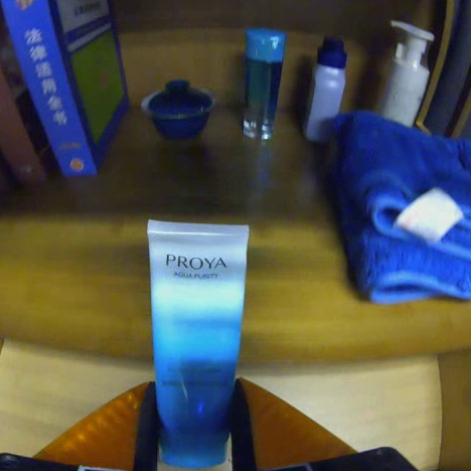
the desk at x=47, y=267 distance from lens: 9 inches
farther target (the open drawer at x=47, y=398, the blue-and-white tube at x=196, y=317): the open drawer
3D dist the open drawer at x=47, y=398 to the desk at x=47, y=267: 6 inches
